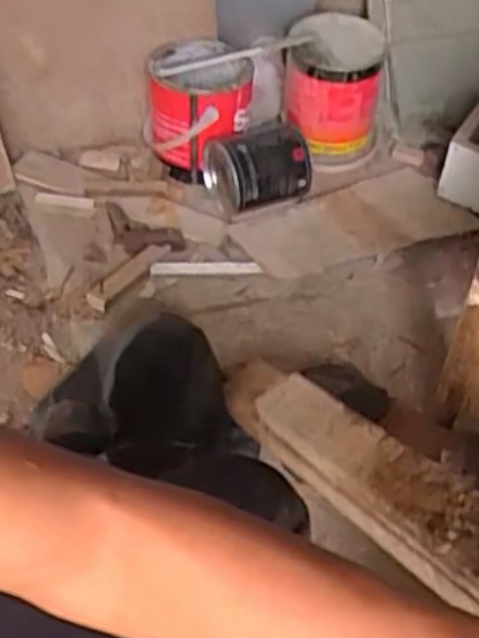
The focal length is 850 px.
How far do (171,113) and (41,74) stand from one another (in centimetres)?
21.7

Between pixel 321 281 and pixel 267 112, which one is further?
pixel 267 112

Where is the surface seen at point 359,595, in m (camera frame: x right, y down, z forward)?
(0.055, 0.127, 0.385)

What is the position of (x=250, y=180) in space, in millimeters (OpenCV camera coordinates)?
(16, -192, 1194)

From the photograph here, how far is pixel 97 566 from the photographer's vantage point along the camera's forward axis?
372 mm

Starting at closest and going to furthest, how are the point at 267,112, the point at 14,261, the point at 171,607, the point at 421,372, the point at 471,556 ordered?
the point at 171,607
the point at 471,556
the point at 421,372
the point at 14,261
the point at 267,112

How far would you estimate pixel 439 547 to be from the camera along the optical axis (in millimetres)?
576

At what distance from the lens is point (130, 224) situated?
1.21m

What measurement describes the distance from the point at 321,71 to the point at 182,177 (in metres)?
0.27

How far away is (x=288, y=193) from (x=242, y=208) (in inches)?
2.88

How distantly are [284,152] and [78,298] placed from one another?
1.193 ft

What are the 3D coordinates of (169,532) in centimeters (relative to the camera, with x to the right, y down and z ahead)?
(-3.1, 9.6, 38.1)

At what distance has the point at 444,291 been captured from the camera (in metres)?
1.15

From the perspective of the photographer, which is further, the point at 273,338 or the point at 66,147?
the point at 66,147

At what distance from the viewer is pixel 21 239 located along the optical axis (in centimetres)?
124.3

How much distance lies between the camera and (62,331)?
1.10m

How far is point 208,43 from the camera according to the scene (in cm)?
127.9

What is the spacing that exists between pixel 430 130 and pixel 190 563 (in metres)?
1.14

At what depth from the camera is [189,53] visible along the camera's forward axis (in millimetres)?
1278

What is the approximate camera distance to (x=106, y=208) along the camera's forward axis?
1.23m

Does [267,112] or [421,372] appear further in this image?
[267,112]

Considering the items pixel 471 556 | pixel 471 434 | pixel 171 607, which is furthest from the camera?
pixel 471 434

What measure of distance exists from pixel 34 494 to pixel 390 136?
116.1cm
